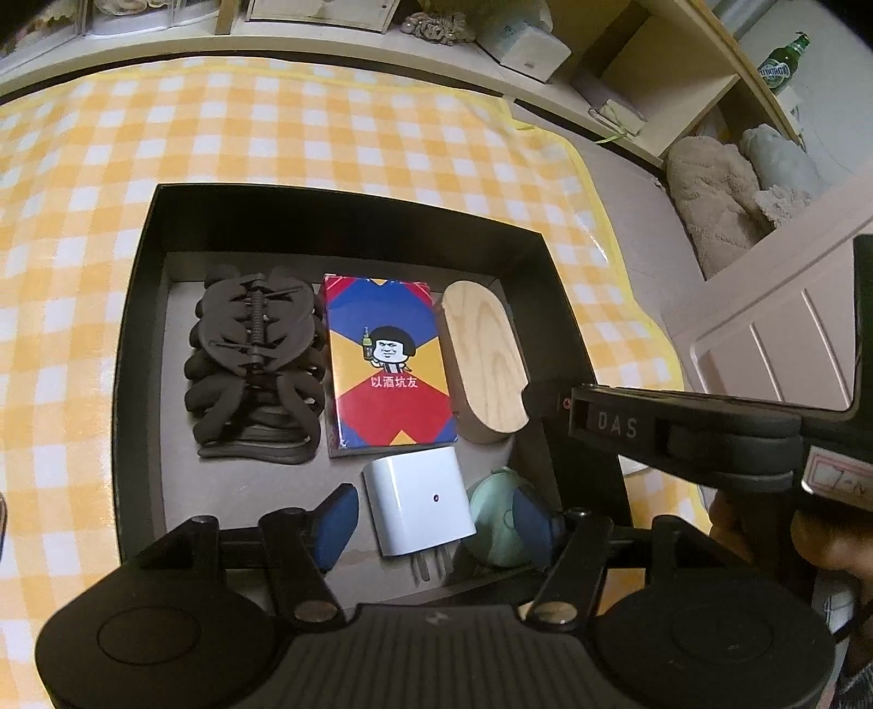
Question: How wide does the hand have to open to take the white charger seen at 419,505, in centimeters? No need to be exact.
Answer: 4

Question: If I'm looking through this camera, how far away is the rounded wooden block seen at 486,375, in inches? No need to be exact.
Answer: 8

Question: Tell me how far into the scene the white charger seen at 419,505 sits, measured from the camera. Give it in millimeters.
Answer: 170

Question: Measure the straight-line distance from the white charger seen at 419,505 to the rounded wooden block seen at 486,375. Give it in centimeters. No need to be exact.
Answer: 8

